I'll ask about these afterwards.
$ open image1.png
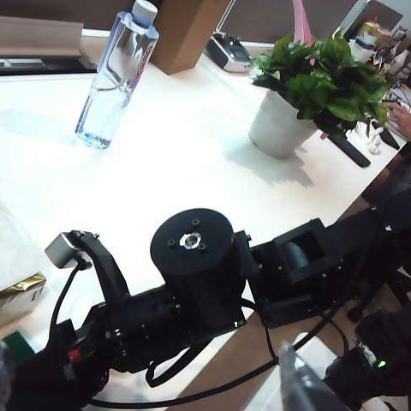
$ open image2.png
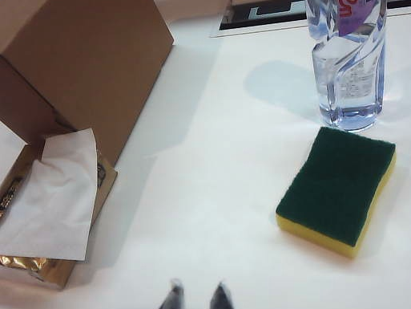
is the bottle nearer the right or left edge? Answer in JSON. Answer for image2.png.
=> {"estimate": "right"}
